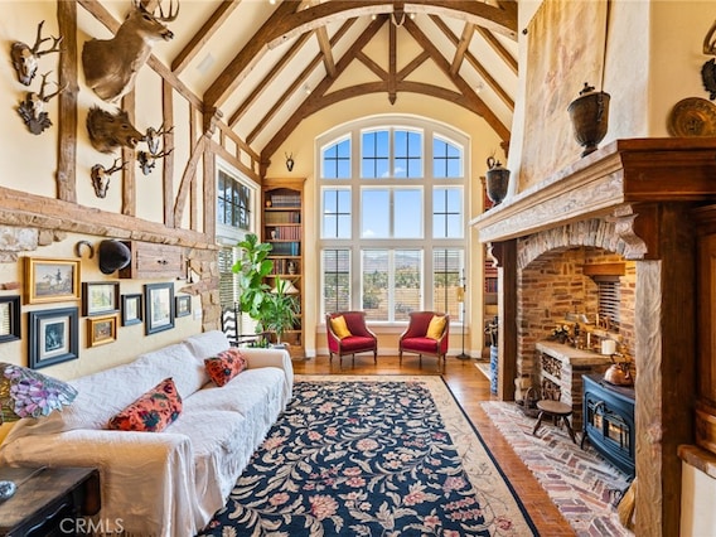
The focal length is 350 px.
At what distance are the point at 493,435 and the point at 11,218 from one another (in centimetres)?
396

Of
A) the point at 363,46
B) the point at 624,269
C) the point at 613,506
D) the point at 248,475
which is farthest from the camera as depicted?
the point at 363,46

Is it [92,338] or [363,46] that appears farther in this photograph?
[363,46]

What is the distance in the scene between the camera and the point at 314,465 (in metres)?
2.85

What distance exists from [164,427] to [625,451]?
326cm

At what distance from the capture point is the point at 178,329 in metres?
3.80

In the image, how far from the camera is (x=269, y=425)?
136 inches

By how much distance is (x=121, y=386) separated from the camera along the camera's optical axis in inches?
99.8

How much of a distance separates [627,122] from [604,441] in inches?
92.5

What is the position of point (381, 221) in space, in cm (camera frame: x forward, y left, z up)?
(663, -46, 90)

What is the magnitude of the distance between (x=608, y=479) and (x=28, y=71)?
4735mm

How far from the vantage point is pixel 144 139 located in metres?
2.80

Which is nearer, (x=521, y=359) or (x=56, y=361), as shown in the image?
(x=56, y=361)

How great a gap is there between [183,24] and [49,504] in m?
3.89

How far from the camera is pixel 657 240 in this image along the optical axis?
179 cm

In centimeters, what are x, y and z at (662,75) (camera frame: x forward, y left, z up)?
(178, -162, 103)

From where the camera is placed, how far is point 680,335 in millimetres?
1768

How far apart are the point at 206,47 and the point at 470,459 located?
4.82m

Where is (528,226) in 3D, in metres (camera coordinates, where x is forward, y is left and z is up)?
(2.99, -1.50, 0.37)

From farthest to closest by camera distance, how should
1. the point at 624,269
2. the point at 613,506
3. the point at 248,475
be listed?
the point at 624,269
the point at 248,475
the point at 613,506

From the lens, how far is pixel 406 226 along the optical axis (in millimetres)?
6593

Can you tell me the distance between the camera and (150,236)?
3.31 m

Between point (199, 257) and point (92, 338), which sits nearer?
point (92, 338)
